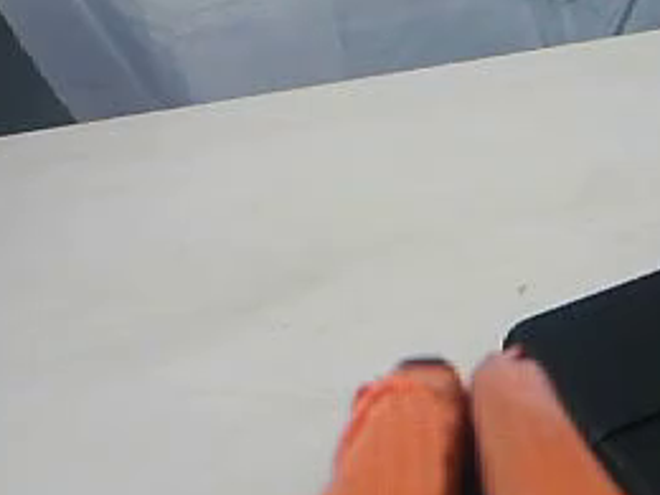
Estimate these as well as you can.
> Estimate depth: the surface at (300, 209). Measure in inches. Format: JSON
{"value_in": 23.2}
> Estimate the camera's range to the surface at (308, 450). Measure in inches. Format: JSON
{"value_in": 17.9}
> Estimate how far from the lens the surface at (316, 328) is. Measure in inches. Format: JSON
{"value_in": 20.3}
